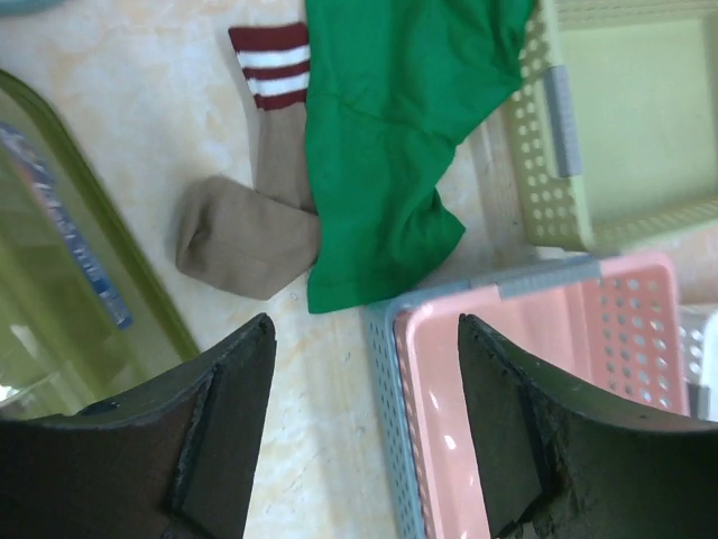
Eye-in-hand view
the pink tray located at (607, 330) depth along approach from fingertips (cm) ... 11.7
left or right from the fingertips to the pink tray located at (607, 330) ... right
